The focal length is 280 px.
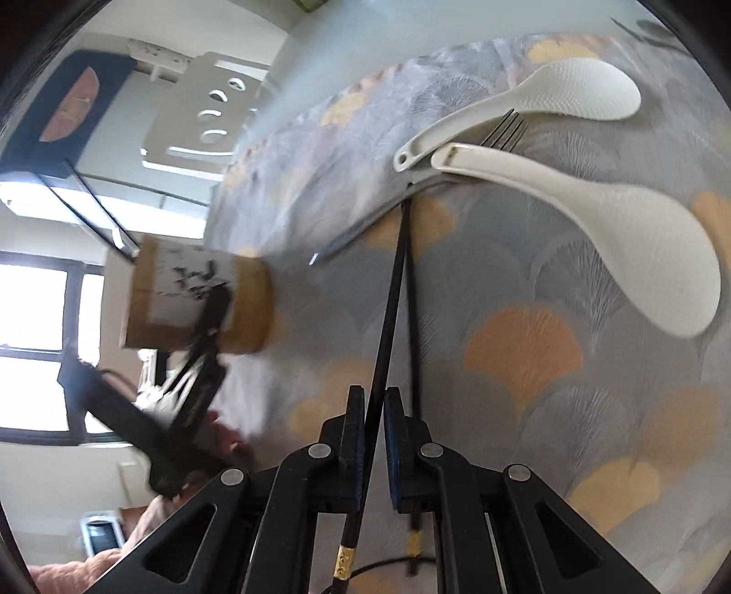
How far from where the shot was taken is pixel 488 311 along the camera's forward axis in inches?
4.91

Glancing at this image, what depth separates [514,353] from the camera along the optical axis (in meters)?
0.116

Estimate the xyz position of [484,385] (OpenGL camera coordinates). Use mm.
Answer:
(55, -30, -123)

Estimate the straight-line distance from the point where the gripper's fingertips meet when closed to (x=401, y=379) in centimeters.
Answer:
2.7

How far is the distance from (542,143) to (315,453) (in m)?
0.175

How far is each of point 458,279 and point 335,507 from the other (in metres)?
0.114

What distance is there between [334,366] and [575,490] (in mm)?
158

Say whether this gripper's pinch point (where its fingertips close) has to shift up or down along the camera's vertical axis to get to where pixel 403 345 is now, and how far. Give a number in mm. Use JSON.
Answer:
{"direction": "up", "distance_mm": 24}

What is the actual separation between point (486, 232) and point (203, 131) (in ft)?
2.036

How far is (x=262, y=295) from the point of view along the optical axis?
223 millimetres

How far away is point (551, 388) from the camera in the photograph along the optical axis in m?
0.104

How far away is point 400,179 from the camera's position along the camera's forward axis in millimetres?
158

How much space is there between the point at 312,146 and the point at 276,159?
0.060 metres

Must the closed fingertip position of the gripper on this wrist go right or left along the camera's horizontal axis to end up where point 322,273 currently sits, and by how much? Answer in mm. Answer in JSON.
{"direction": "left", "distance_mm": 32}

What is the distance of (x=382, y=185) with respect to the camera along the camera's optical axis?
16.6 centimetres

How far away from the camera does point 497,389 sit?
119mm

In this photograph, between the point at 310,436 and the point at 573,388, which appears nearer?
the point at 573,388

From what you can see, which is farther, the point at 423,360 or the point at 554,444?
the point at 423,360

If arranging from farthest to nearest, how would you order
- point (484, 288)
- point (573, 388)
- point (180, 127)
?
point (180, 127) → point (484, 288) → point (573, 388)

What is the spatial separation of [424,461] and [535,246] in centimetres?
10.6

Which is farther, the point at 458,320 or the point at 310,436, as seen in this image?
the point at 310,436

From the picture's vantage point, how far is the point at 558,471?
9.6 cm

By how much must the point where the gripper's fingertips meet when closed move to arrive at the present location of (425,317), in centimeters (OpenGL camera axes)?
(2.9, 3.9, -1.5)

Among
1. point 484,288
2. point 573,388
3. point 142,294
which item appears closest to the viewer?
point 573,388

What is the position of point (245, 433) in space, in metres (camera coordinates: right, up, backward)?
(-0.118, -0.106, -0.239)

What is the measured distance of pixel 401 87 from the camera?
16.3cm

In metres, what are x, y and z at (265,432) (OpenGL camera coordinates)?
(-0.089, -0.094, -0.219)
